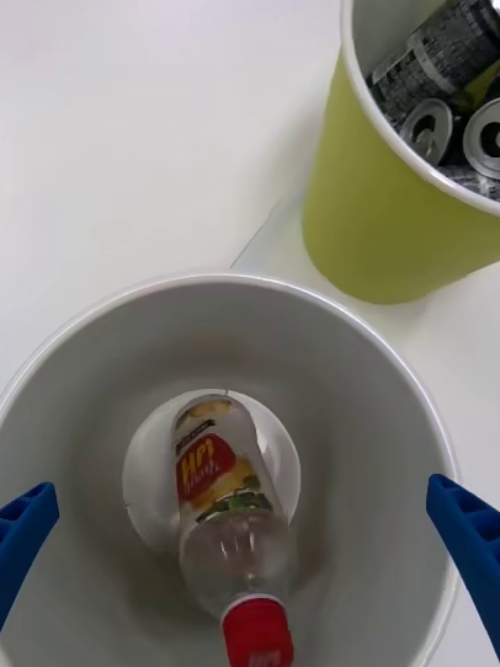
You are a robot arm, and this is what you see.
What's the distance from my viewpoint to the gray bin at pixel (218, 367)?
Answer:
around 349 millimeters
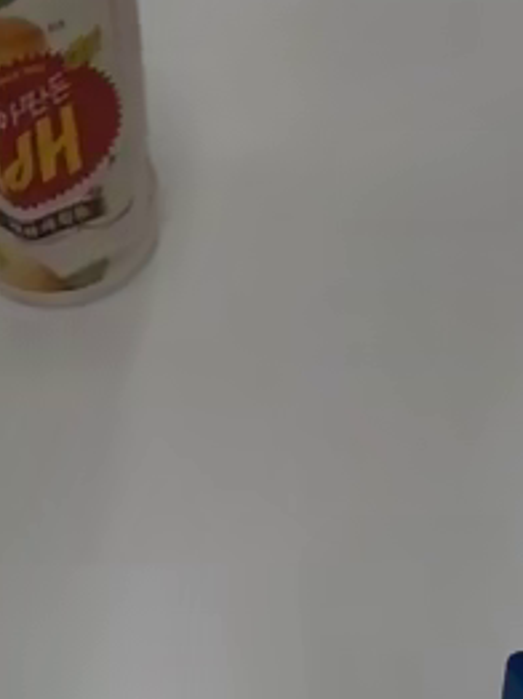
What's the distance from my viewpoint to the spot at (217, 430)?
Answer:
around 332 millimeters
